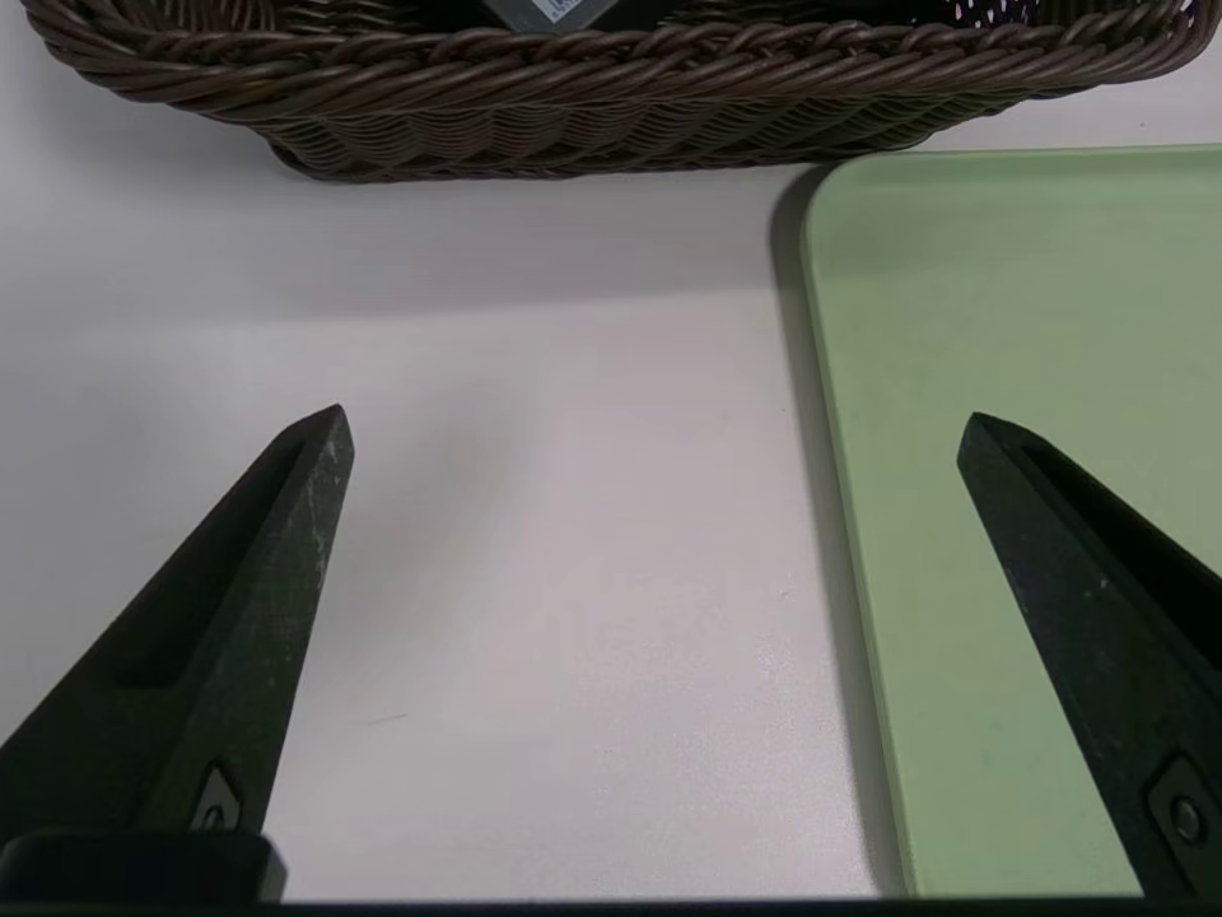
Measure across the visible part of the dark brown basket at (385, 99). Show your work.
True size ≈ 24.2 cm
Edge pixels: (111, 90), (1082, 90)
Apparent size = 1082 - 111 = 971 px
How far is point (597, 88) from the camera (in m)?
0.188
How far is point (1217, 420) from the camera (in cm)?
29.6
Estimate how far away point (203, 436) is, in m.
0.256
